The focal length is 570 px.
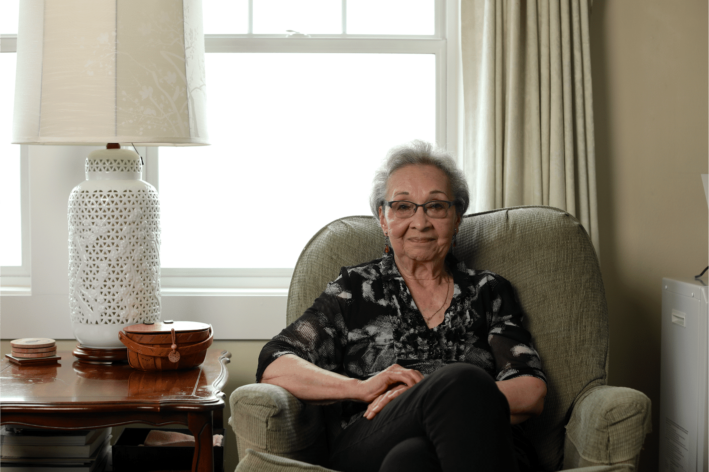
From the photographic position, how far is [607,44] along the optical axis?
7.13 feet

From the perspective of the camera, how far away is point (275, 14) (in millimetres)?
2305

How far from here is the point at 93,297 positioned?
1641 millimetres

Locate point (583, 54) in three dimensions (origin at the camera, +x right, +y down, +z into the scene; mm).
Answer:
(818, -650, 2023)

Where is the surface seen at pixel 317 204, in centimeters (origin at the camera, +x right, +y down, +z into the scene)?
(-15, -13, 236)

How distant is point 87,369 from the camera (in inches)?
65.5

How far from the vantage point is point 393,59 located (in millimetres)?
2334

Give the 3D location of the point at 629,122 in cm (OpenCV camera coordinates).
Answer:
(106, -44, 218)

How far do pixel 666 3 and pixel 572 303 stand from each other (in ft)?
4.41

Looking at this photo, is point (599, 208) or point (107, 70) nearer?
point (107, 70)

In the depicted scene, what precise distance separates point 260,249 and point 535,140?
3.81 feet

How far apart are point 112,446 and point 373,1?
188cm

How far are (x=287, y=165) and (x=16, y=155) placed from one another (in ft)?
3.58

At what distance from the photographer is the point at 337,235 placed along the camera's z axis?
1.79 meters

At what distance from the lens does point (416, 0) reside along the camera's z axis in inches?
91.5

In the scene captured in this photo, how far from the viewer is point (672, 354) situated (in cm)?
186

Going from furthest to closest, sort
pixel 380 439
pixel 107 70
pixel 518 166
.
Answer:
pixel 518 166 > pixel 107 70 > pixel 380 439

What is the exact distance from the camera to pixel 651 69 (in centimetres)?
217

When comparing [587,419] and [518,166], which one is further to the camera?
[518,166]

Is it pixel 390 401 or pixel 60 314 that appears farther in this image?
pixel 60 314

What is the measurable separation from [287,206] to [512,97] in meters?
0.98

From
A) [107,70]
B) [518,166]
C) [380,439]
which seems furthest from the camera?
[518,166]

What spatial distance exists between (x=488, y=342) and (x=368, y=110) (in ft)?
3.89
